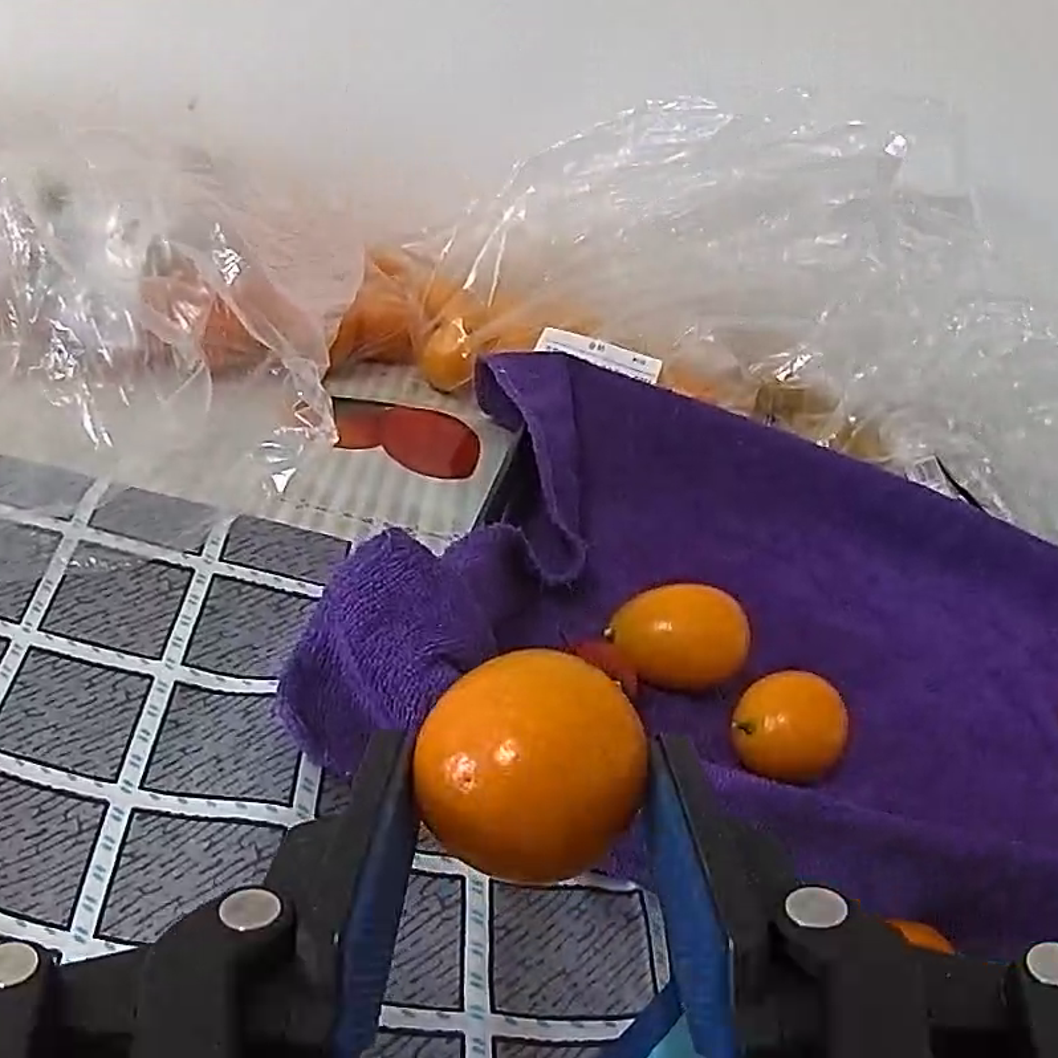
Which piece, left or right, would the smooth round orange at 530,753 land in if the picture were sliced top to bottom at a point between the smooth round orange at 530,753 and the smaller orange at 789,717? left
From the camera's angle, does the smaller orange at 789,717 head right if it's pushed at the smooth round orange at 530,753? no
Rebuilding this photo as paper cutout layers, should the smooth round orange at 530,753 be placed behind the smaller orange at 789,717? no
